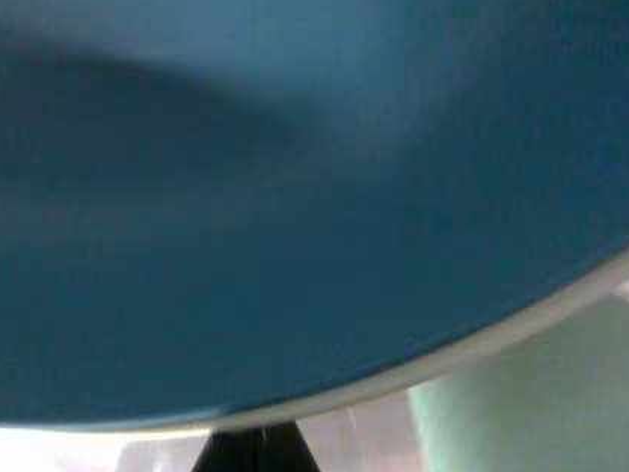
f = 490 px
Relative to the spot at pixel x=266, y=436, the spot at pixel x=26, y=466 is further back by 4 in.
The spot at pixel x=266, y=436 and the spot at pixel x=383, y=453 sit about 5 in from each other.
In this image, the depth of the spot at pixel x=371, y=447 is roughly 7 in.
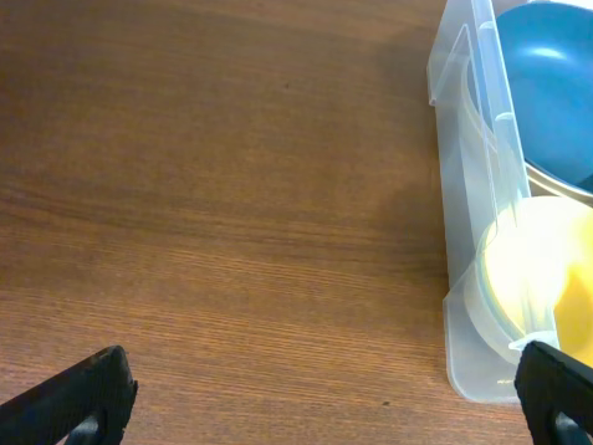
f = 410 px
Relative to the spot at pixel x=522, y=295, the spot at pixel x=260, y=184 is further back by 7 in.
The spot at pixel x=522, y=295 and the spot at pixel x=327, y=310 sit about 6 in from each other.
In this image, the depth of the spot at pixel x=128, y=293 is roughly 12 in.
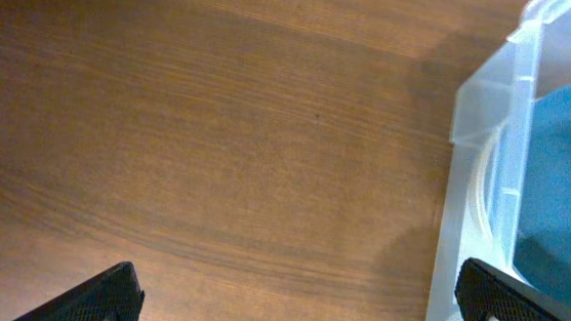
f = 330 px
Relative to the spot at pixel x=28, y=317, the spot at pixel x=150, y=276 is further back by 11 in.
The spot at pixel x=504, y=28 and the spot at pixel x=385, y=7 sit about 5 in from each other.
In this image, the depth of the spot at pixel x=504, y=28 is roughly 14 in.
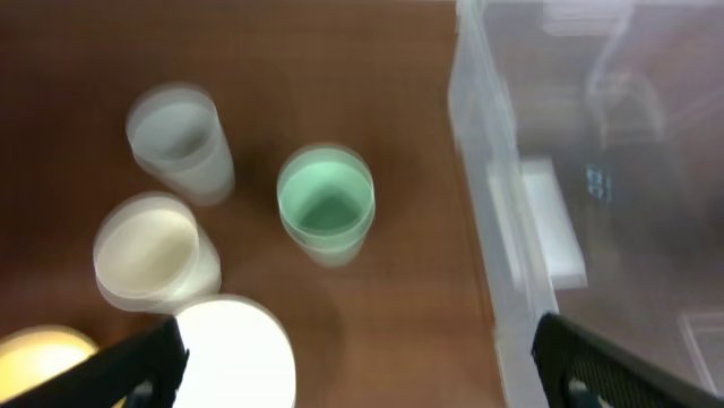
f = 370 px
Relative to the spot at pixel x=628, y=355, the spot at pixel x=255, y=110 is further back by 14 in.
The spot at pixel x=628, y=355 and the spot at pixel x=506, y=189 sit about 7 in from each other.
In this image, the depth of the spot at pixel x=454, y=304 is roughly 13 in.
